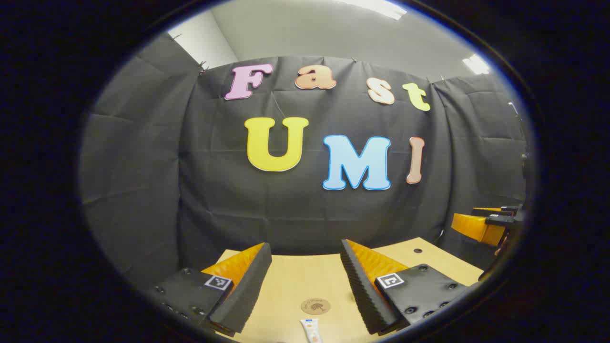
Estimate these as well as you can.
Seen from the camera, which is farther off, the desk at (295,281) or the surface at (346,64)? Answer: The surface at (346,64).
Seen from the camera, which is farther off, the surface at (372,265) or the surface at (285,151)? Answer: The surface at (285,151).
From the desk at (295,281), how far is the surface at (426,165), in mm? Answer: 1044 millimeters.
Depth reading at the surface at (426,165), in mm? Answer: 768 millimeters.
